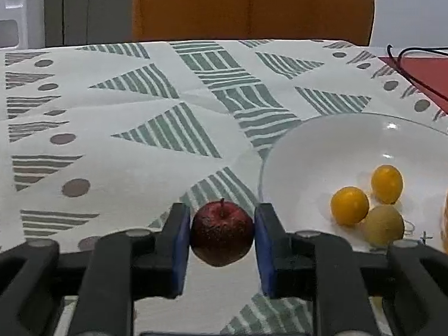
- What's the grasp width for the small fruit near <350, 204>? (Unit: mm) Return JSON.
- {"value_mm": 26}
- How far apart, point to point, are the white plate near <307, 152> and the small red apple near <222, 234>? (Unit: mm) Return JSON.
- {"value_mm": 182}
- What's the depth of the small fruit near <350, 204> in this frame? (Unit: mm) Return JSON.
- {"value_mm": 266}
